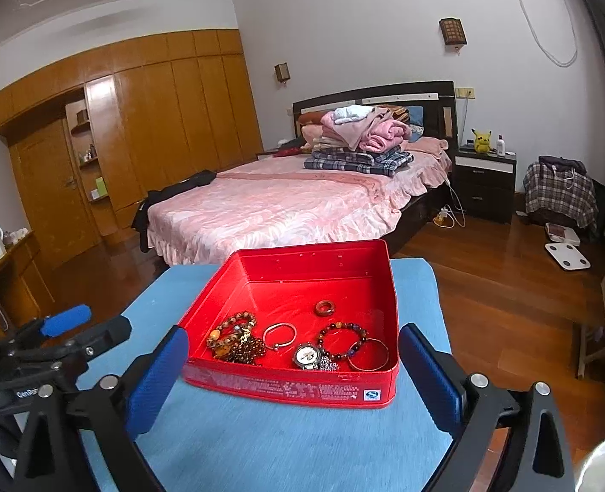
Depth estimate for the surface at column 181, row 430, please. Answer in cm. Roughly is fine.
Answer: Maybe 21 centimeters.
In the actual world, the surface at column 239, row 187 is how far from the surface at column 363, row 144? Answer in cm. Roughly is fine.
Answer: About 71 centimeters apart.
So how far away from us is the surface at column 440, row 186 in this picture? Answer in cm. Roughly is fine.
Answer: Depth: 165 centimeters.
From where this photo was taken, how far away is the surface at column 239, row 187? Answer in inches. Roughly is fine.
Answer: About 56 inches.
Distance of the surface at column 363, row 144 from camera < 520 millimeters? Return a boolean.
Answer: false
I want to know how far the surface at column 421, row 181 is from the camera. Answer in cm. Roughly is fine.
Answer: About 149 centimeters from the camera.
